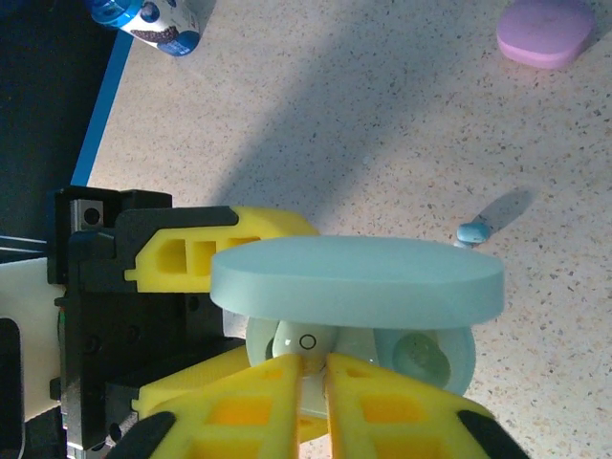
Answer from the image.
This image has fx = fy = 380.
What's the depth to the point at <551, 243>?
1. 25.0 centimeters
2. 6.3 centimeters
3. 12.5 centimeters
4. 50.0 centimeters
1. 25.0 centimeters
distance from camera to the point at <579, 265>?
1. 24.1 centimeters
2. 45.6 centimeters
1. 24.1 centimeters
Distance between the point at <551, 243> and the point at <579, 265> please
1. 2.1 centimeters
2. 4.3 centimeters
1. 2.1 centimeters
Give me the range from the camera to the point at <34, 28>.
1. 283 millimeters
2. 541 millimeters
2. 541 millimeters
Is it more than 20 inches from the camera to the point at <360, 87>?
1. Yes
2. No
2. No
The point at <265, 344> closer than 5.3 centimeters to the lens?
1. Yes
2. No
2. No
